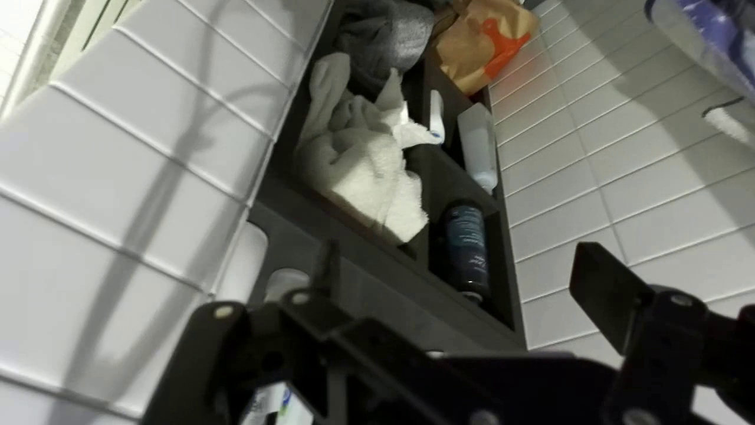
Tell me if the white bottle at 475,120 would slide into a 100 millimeters opening without touching the sides.
Answer: yes
Next, the distance between the grey cloth at 386,25 and the brown paper bag at 478,45.
Answer: ~271 millimeters
How far is the white bottle at 475,120 from me, looking through this camera?
Answer: ~902 millimeters
